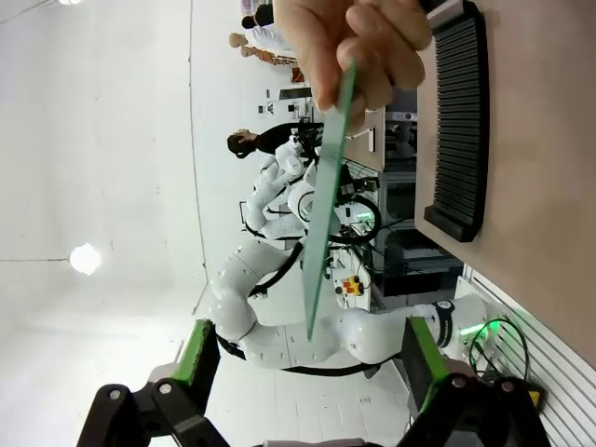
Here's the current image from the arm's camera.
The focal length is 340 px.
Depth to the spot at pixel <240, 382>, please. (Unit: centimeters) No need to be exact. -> Its depth is about 318 centimeters.
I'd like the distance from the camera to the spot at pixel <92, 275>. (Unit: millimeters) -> Somewhere near 5077 millimeters.
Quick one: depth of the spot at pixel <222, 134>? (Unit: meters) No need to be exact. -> 4.84 meters, roughly.
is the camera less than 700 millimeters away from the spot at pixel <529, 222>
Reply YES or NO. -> YES.
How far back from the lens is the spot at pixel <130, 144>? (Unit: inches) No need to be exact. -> Maybe 183 inches.
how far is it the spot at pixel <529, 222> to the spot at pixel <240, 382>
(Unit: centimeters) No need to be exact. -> About 329 centimeters, straight-line.
